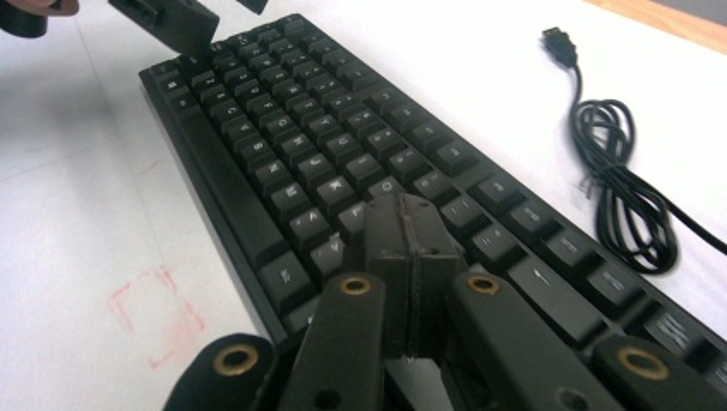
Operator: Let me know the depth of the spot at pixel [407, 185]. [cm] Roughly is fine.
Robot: 17 cm
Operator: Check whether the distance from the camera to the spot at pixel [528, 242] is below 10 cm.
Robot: no
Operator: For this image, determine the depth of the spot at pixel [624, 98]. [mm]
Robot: 242 mm
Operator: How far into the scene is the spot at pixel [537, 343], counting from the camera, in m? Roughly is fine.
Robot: 0.06 m
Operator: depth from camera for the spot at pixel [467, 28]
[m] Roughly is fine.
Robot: 0.30 m
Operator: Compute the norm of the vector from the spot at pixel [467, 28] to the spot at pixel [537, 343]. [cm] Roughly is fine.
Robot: 30 cm
